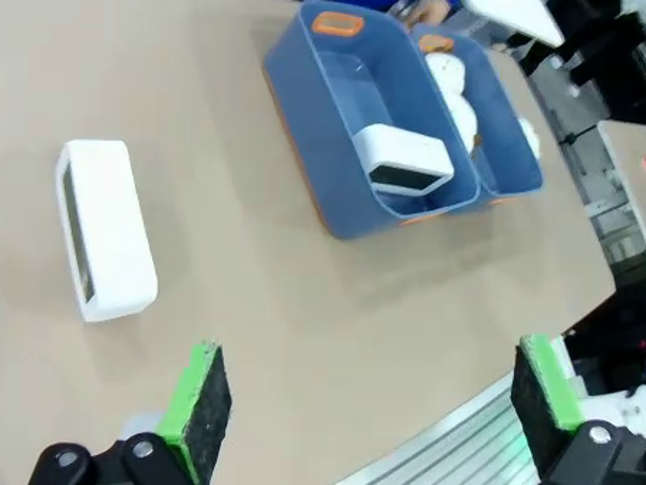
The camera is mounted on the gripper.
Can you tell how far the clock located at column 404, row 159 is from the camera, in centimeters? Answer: 57.4
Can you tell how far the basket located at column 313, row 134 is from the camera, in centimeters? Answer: 56.1
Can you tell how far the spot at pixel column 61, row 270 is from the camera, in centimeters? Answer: 39.5
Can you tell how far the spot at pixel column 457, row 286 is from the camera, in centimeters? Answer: 69.0
